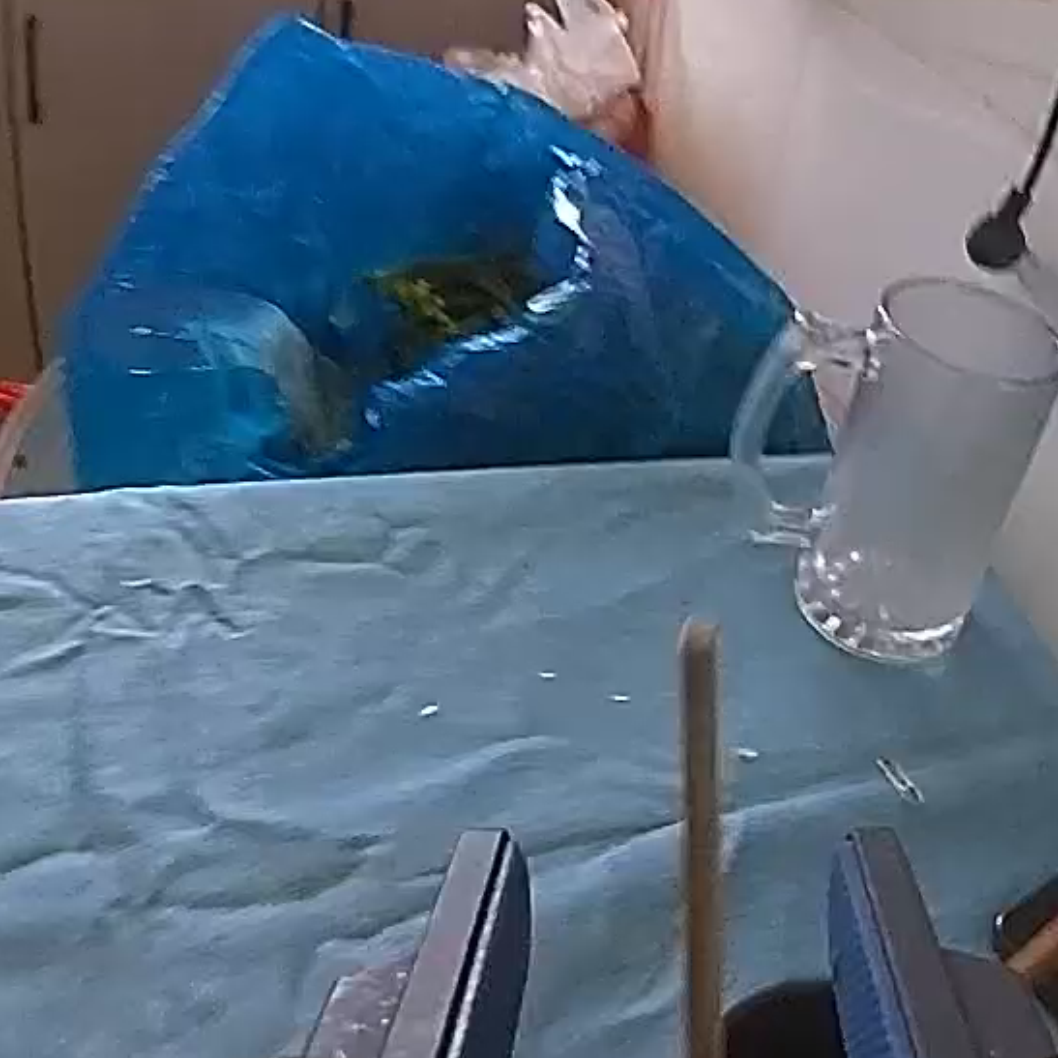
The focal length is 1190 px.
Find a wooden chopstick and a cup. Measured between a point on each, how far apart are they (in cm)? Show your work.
Wooden chopstick: at (708, 960), depth ≈ 24.5 cm
Cup: at (956, 368), depth ≈ 43.0 cm
Difference across the image ≈ 18.4 cm
Depth difference = 43.0 − 24.5 = 18.5 cm
Total distance = √(difference across the image² + depth difference²) = √(18.4² + 18.5²) = 26.1 cm
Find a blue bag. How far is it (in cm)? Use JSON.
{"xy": [385, 262], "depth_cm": 76.9}
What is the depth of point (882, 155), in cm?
82.9
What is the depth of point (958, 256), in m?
0.760
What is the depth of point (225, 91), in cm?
63.4
